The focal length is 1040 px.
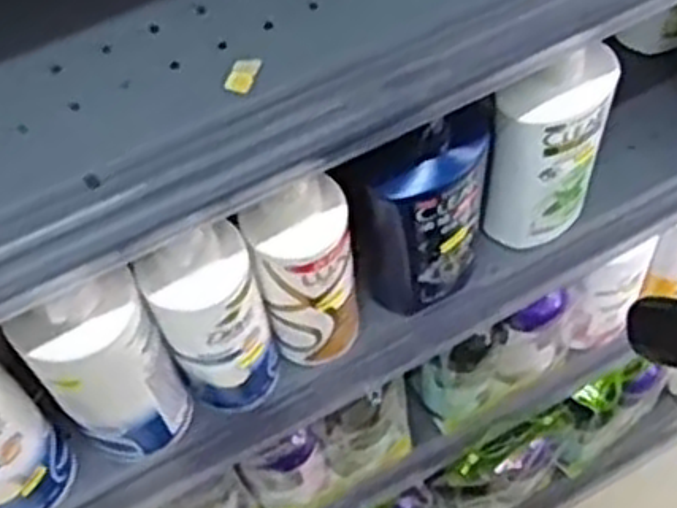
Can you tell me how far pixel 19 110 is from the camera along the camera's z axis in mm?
496

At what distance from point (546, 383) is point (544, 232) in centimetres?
36.1

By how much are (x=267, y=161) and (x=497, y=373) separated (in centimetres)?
64.1

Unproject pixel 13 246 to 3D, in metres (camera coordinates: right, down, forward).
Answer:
(-0.142, -0.004, 0.475)

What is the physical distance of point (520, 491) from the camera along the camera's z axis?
1326mm

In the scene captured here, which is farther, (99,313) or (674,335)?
(99,313)

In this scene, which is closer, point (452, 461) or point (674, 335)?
point (674, 335)

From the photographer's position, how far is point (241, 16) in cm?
51.2

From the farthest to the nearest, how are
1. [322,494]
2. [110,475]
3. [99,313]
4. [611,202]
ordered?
[322,494], [611,202], [110,475], [99,313]

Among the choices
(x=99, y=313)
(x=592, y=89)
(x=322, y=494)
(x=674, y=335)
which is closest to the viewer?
(x=674, y=335)

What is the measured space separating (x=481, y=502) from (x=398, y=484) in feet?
0.600

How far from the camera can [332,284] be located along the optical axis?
677 mm

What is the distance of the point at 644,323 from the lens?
54.6 cm

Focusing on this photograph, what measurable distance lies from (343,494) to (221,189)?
2.077ft

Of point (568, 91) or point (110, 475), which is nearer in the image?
point (568, 91)

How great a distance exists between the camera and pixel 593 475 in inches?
54.47

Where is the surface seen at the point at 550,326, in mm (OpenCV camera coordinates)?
(211, 71, 1015)

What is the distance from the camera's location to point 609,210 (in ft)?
2.734

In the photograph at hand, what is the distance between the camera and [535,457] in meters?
1.267

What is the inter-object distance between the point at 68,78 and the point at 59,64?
0.010 meters

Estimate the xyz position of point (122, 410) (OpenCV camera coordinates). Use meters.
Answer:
(-0.137, 0.099, 0.688)

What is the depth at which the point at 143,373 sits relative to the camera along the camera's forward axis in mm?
663
